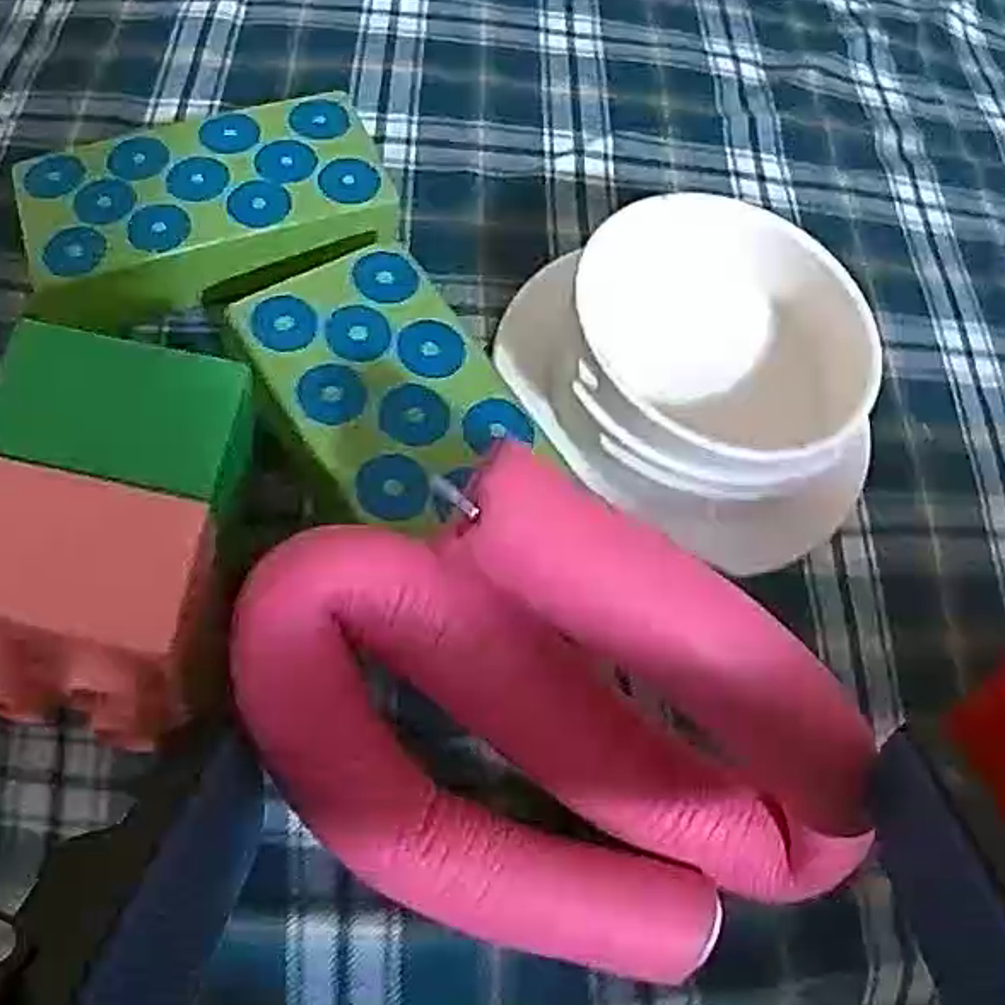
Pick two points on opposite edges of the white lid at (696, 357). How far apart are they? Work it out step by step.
Physical size ≈ 6.2 cm
Endpoints: (583, 244), (852, 514)
Apparent size = √((852 − 583)² + (514 − 244)²) = 381 px
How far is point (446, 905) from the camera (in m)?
0.11
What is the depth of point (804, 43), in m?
0.24
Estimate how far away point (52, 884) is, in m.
0.08
